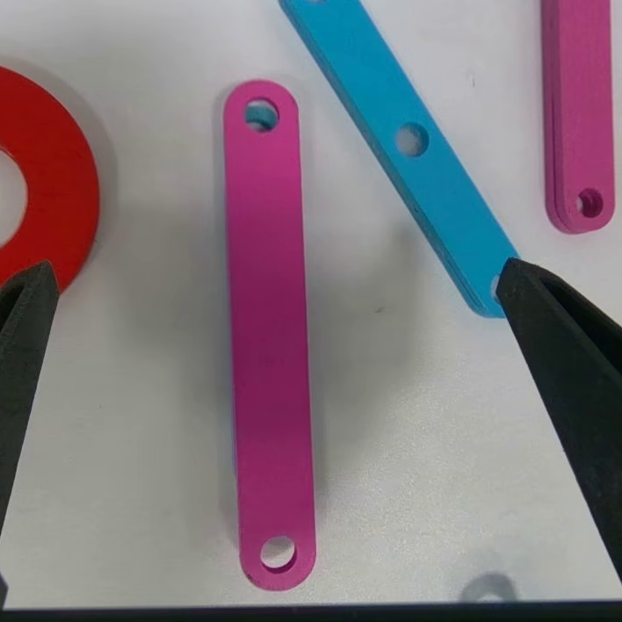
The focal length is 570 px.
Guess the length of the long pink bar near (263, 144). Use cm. Roughly 13.0 cm at its longest.
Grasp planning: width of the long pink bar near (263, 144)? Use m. Roughly 0.019 m.
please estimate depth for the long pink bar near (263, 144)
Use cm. About 14.7 cm from the camera.
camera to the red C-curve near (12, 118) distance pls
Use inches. Around 5.6 in.
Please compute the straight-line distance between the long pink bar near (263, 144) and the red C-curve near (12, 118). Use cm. Around 6.4 cm, point to point.
